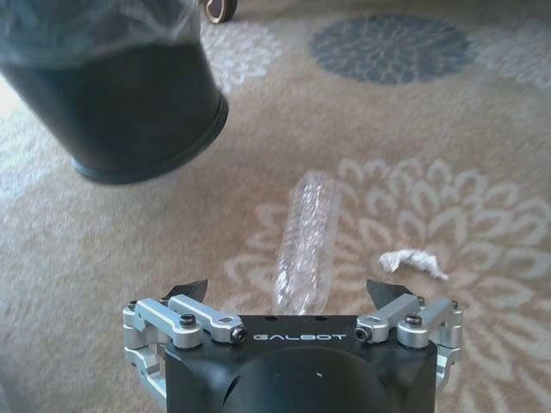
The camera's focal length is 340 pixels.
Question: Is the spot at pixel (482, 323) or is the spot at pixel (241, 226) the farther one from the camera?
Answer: That would be the spot at pixel (241, 226).

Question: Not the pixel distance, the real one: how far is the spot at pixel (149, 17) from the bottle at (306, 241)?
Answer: That's roughly 266 millimeters.

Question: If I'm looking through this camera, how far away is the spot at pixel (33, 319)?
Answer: It's roughly 393 millimeters from the lens.

